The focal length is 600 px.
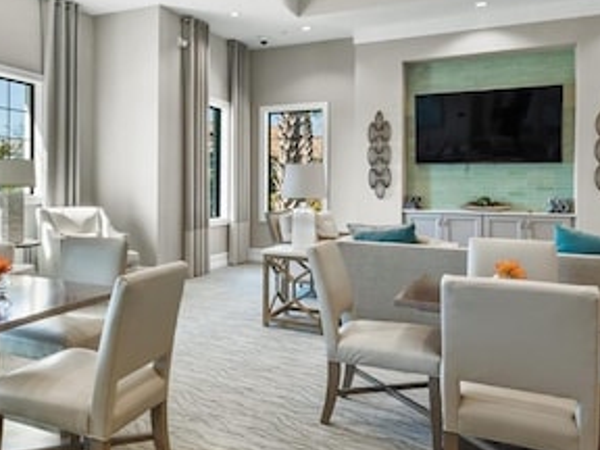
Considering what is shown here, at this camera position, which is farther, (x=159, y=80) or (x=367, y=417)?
(x=159, y=80)

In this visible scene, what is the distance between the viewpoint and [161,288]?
213 cm

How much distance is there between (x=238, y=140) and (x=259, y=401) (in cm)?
623

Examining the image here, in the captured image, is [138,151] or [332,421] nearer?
[332,421]

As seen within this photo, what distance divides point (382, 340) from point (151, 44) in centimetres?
523

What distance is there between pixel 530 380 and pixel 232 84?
24.6 feet

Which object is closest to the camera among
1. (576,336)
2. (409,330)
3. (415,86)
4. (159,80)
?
(576,336)

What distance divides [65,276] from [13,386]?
1344mm

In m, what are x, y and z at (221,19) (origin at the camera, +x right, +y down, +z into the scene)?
(-1.04, -2.65, 7.64)

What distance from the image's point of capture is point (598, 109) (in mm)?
7562

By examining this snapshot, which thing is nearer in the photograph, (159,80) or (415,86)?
(159,80)

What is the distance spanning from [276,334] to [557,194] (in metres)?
4.82

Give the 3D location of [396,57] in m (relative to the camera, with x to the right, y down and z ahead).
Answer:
(1.19, -2.21, 8.27)

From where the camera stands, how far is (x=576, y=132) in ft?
25.4

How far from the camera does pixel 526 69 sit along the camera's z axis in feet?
27.2

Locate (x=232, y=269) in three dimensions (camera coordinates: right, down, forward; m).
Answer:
(-1.02, 0.64, 8.63)

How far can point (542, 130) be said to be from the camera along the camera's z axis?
8.12 m

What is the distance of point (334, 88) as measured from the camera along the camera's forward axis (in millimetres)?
9132

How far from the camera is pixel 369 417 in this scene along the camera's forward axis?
10.9 feet

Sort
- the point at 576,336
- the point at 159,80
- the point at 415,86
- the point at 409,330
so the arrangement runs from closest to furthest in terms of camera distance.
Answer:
the point at 576,336, the point at 409,330, the point at 159,80, the point at 415,86

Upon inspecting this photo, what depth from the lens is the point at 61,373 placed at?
2.17 metres

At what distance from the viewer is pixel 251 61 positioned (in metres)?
9.56

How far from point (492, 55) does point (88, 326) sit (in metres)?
6.89
